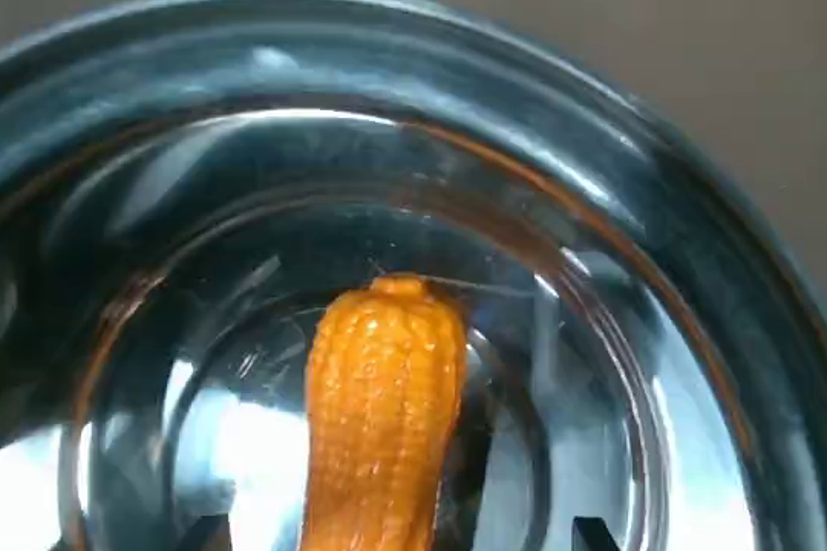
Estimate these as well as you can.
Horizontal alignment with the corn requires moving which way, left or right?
Left.
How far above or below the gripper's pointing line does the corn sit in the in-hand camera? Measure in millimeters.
12 millimetres up.
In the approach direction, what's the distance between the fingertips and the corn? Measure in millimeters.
19 millimetres.
